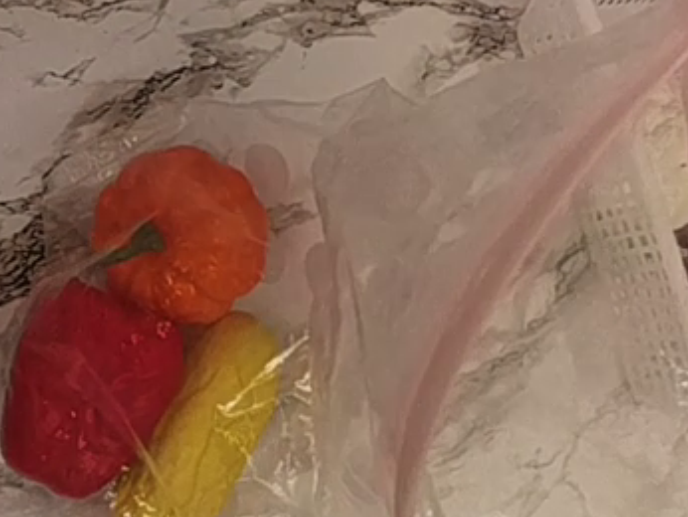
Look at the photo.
Q: Do you think point <30, 46> or point <559, 368> is closer to the camera? Use a full sentence.
A: Of point <30, 46> and point <559, 368>, the one in front from the camera's view is point <30, 46>.
Q: Estimate the camera's range to point <637, 352>. Report lengths in centimetres. Use a full sentence.
A: The camera's distance to point <637, 352> comes out to 39.6 cm.
Q: Tell me the distance from the viewpoint to point <30, 267>. Report lengths in centimetres. Use a full sentence.
A: In this image, the depth of point <30, 267> is roughly 30.7 cm.
